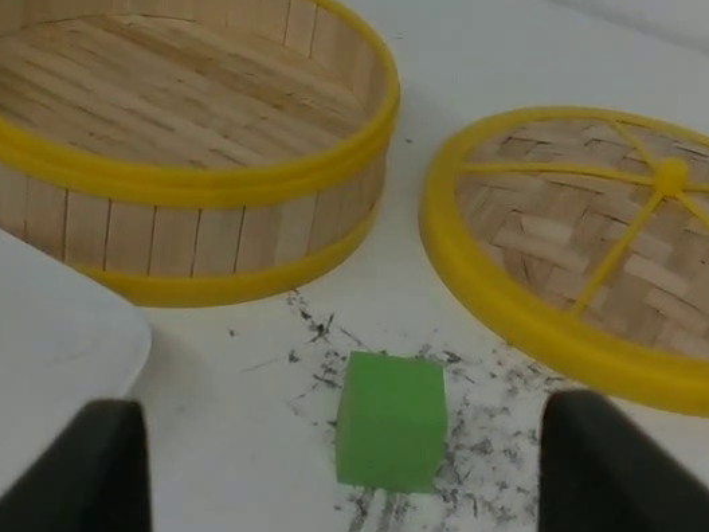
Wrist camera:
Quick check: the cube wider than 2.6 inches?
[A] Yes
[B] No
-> B
